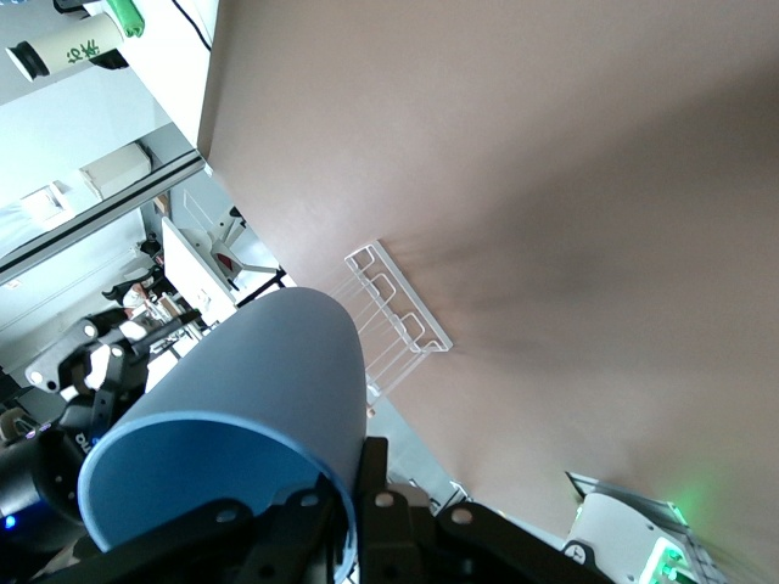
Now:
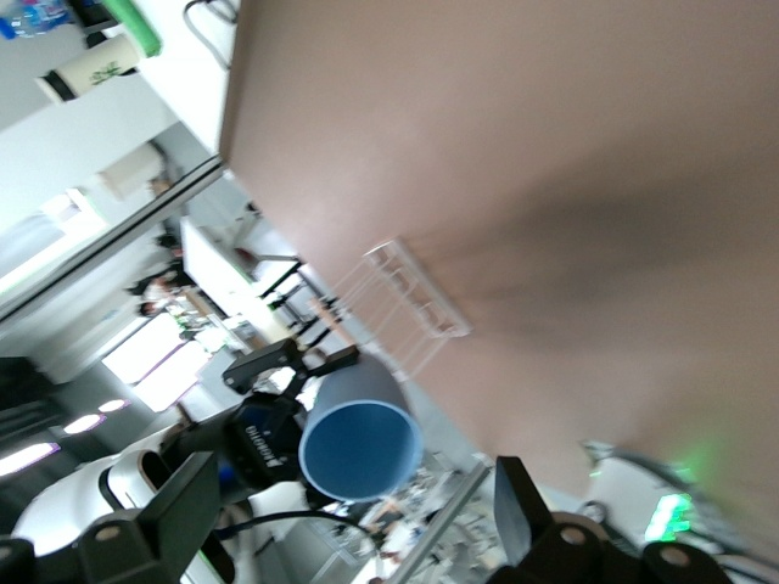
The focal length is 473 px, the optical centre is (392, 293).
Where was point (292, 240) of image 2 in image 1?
[271, 243]
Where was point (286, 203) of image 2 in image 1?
[266, 201]
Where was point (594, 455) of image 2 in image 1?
[580, 489]
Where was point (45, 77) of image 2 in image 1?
[15, 48]
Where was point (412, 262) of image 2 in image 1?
[394, 267]
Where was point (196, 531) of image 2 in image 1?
on the gripper
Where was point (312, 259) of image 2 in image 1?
[289, 264]
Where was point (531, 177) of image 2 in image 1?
[530, 168]
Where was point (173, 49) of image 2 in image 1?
[156, 29]
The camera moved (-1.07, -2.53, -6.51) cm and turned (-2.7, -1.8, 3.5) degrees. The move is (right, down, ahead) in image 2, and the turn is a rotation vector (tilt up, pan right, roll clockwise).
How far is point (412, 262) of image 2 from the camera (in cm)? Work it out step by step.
Same point in image 1: (394, 267)
Lens distortion: small
Corrected for the turn = (394, 267) rotated by (2.7, 1.8, -3.5) degrees = (407, 244)
Shift in y = 244 − 262 = -18 px
Pixels from centre = 244 − 293 = -49 px
Depth = (focal length × move down − pixels from centre × move ahead) ÷ shift = (473 × (-2.53) − (-49) × (-6.51)) ÷ (-18) = (-1196.69 − 318.99) ÷ (-18) = -1515.68 ÷ (-18) = 84.2 cm
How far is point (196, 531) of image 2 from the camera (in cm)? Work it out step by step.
Same point in image 1: it moves with the camera, so can't triangulate
Estimated depth ≈ 13.2 cm
